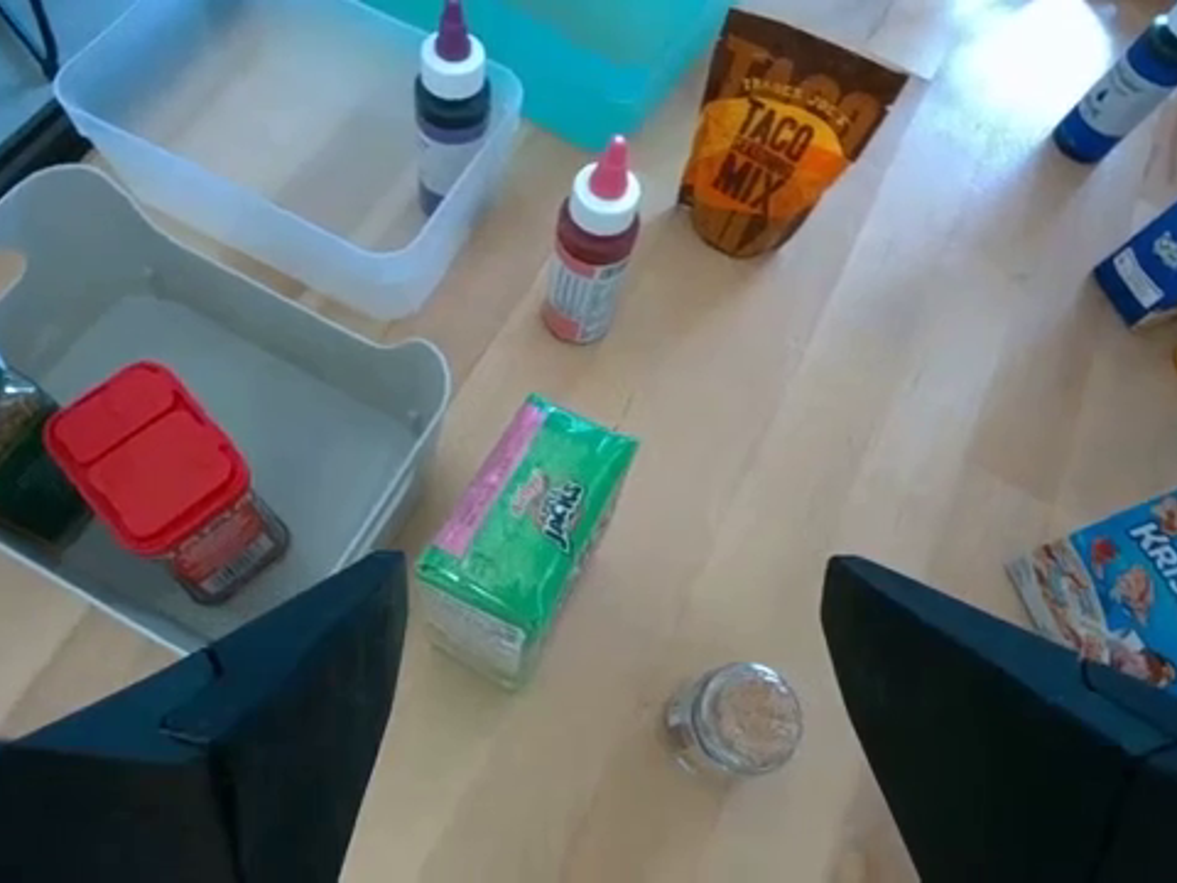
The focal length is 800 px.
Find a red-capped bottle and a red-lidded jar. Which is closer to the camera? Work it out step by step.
Red-capped bottle: pixel (599, 212), depth ≈ 31.5 cm
Red-lidded jar: pixel (153, 464), depth ≈ 26.6 cm
Depths: 26.6 < 31.5
Closer to the camera: red-lidded jar
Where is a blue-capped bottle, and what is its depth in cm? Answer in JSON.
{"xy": [1165, 52], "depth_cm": 41.8}
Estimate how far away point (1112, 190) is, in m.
0.475
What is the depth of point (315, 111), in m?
0.440
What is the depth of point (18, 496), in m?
0.285
